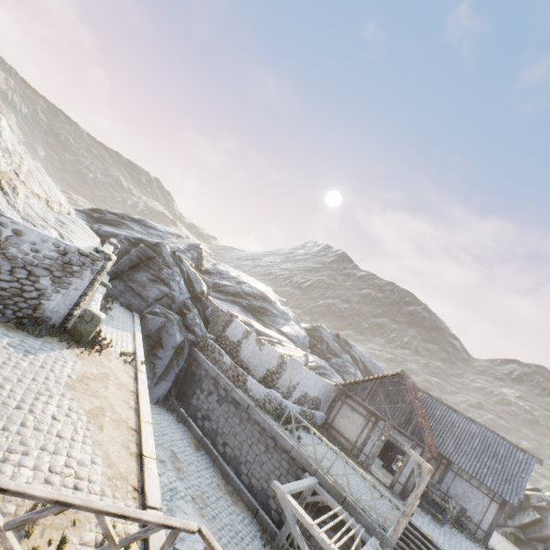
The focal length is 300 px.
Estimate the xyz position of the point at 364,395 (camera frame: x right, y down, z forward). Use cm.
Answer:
(555, 756, 1899)

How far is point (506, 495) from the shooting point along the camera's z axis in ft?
58.4

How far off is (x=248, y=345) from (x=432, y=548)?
1275 cm

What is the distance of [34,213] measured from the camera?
14157 millimetres

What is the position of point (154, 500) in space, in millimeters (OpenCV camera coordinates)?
(-2452, 4591, 6030)

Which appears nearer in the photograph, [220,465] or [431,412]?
[220,465]

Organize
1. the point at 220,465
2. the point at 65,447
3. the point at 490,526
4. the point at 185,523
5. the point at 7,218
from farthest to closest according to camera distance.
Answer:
the point at 490,526 > the point at 220,465 > the point at 7,218 > the point at 65,447 > the point at 185,523

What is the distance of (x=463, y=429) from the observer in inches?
834

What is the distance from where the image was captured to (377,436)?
709 inches

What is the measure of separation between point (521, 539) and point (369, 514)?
2123 centimetres

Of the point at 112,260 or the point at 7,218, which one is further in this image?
the point at 112,260

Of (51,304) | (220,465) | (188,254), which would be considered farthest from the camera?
(188,254)

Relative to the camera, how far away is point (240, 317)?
85.3ft

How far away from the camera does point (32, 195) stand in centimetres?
1655

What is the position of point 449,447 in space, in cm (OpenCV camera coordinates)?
(1144, 1139, 2012)

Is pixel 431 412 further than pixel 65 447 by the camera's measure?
Yes

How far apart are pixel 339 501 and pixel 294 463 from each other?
240 cm

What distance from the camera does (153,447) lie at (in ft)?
24.8

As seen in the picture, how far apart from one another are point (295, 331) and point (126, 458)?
27099 millimetres

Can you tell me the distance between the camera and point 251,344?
62.6 ft

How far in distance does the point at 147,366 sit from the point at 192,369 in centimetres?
282

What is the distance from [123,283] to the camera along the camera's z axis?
1968 cm

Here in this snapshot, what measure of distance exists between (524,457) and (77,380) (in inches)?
1011
